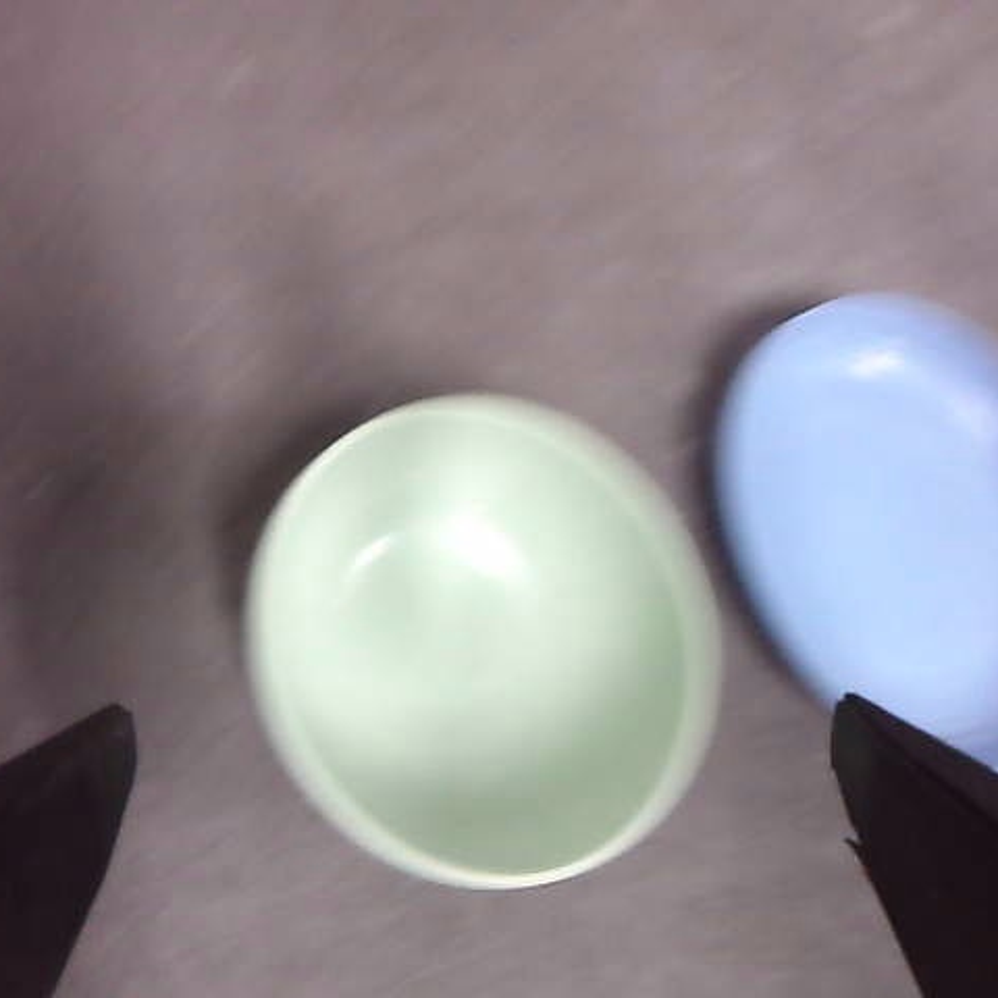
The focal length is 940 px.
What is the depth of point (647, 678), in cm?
30.6
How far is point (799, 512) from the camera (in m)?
0.380
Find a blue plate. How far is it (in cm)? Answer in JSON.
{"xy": [922, 539], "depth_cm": 40.2}
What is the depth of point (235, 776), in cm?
28.1
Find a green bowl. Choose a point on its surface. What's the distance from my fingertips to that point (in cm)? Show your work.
Where the fingertips would meet: at (495, 726), depth ≈ 12.3 cm
Green bowl: at (483, 618), depth ≈ 32.2 cm
Forward = object depth − fingertip depth = 32.2 − 12.3 = 19.9 cm
Right of the fingertips ≈ -0.2 cm
Down from the fingertips ≈ 1.1 cm
Straight-line distance = √(forward² + right² + down²) = √(19.9² + (-0.2)² + 1.1²) = 19.9 cm
